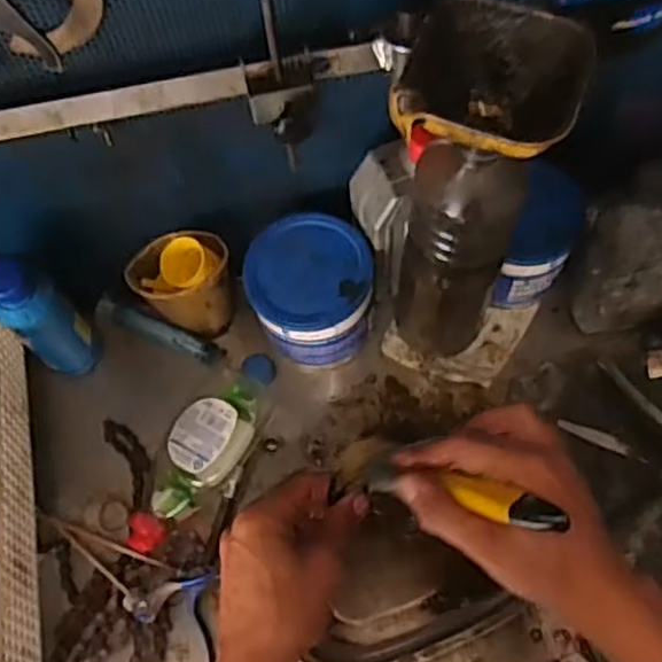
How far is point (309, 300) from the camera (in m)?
0.608
